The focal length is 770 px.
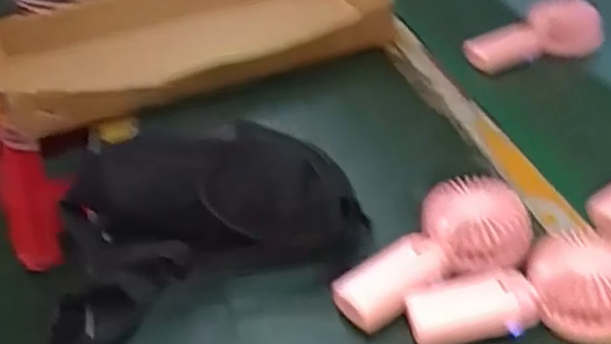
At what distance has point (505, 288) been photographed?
0.59 meters

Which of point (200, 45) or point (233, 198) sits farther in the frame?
point (200, 45)

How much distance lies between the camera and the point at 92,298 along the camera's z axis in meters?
0.65

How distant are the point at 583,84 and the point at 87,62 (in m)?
0.73

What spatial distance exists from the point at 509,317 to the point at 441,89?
373 mm

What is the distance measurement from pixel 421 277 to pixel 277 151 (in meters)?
0.17

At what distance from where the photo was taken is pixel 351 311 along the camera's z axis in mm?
600

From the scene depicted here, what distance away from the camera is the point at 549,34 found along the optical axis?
960mm

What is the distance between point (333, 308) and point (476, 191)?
0.530 feet

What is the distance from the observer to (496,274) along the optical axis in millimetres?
594

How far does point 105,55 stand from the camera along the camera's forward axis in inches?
46.27

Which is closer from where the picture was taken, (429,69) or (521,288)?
(521,288)

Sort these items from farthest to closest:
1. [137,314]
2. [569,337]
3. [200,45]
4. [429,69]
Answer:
[200,45], [429,69], [137,314], [569,337]

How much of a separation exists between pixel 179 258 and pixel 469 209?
248 millimetres

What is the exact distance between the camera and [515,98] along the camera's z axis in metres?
0.96

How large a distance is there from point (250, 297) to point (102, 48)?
2.126 ft

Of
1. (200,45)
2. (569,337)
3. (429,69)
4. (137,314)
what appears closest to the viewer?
(569,337)

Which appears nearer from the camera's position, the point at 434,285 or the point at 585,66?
the point at 434,285

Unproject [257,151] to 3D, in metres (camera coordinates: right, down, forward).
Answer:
(-0.042, -0.019, 0.682)

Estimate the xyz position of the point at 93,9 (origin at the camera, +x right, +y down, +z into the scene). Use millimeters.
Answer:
(-297, -228, 1084)

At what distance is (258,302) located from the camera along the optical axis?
63.8 centimetres

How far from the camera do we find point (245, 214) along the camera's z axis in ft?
2.18

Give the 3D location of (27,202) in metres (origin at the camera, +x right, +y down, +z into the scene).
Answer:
(-0.582, 0.063, 1.637)
